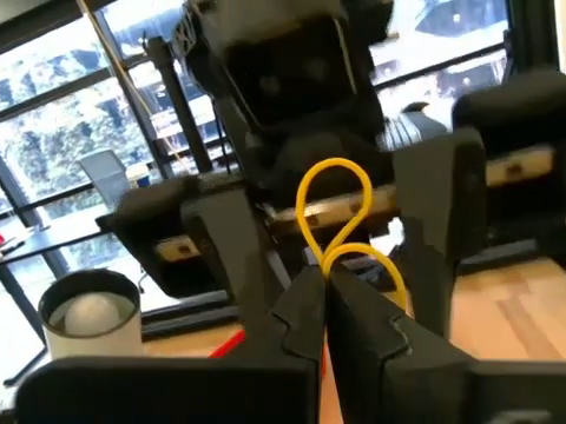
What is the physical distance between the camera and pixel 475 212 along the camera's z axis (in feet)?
0.443

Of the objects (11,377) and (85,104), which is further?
(85,104)

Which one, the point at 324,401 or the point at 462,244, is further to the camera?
the point at 324,401

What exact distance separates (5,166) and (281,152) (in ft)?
13.557

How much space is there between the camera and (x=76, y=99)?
3228mm

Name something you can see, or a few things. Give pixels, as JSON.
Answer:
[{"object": "yellow rubber band", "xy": [333, 224]}]

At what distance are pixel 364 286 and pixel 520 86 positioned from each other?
10.6 cm

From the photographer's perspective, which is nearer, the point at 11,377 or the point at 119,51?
the point at 11,377

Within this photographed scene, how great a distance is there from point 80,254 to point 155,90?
66.91 inches

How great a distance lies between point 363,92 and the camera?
161 millimetres

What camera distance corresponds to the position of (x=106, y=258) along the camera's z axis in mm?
3582

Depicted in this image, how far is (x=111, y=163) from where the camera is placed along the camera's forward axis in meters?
2.991

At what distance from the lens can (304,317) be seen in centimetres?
7.2

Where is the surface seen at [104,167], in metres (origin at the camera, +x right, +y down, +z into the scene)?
(-1.385, -0.342, 2.960)

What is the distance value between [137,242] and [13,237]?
287.2cm

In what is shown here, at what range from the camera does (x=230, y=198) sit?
0.500 ft

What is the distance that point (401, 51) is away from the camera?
2.894m

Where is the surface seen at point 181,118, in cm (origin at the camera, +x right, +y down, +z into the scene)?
(-30.6, -28.0, 114.6)
